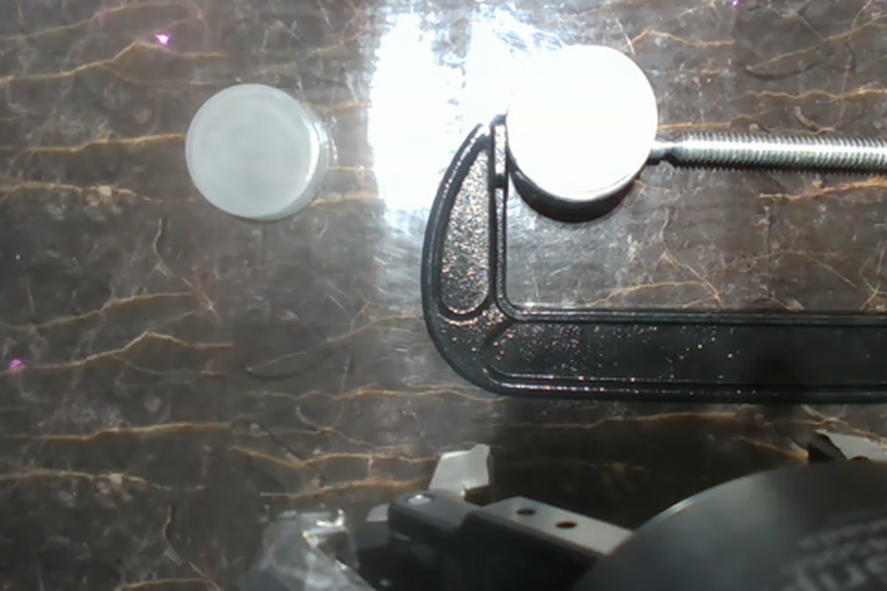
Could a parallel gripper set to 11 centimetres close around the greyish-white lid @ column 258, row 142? yep
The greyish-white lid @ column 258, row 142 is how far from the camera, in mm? Estimated at 398 millimetres.
